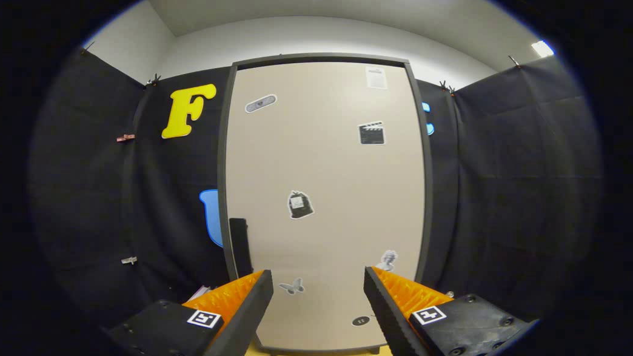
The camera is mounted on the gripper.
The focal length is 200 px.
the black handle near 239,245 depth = 32.9cm
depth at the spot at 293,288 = 32.8cm
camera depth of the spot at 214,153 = 75.3cm
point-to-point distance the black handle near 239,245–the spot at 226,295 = 25.1cm
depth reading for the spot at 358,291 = 32.9cm
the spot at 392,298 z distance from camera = 9.7cm
